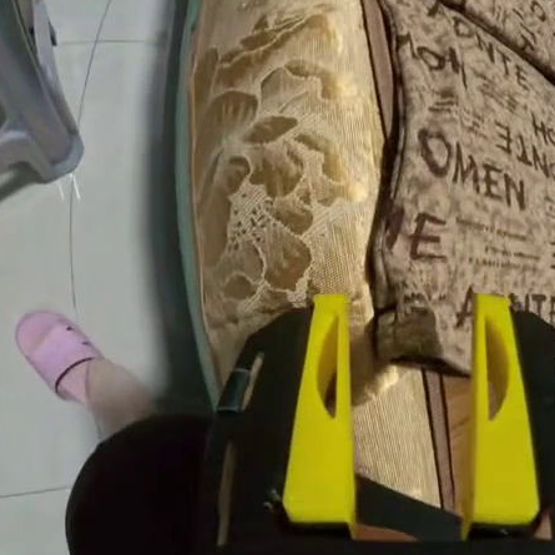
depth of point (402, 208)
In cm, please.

21cm

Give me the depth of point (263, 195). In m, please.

0.25m

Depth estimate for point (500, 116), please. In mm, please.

277mm

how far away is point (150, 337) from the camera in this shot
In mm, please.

720mm

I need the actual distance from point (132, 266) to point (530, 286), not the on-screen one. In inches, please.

28in

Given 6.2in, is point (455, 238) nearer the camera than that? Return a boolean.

false

